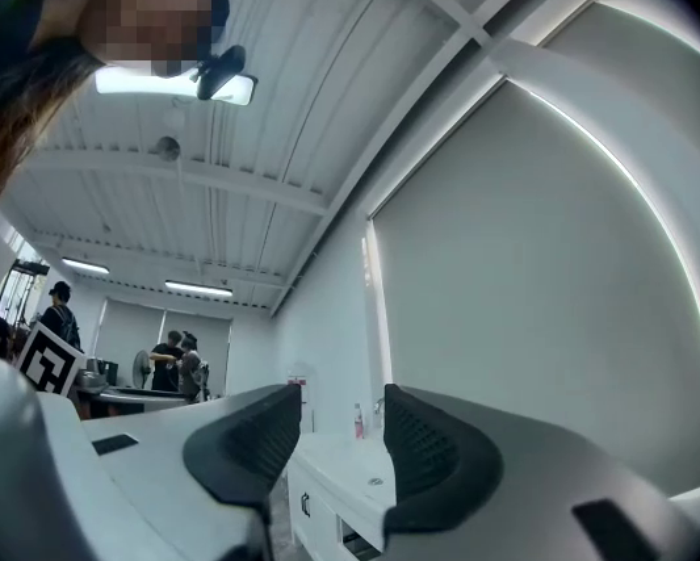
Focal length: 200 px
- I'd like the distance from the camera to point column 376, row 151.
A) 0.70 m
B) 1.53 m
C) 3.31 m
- B
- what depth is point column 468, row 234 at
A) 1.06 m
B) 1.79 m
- A
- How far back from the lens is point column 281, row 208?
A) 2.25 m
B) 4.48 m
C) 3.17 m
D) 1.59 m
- A
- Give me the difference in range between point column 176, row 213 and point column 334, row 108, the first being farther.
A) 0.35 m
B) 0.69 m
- B
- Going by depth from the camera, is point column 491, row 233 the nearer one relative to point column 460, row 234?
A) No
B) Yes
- B
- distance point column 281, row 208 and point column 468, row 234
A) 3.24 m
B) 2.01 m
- B
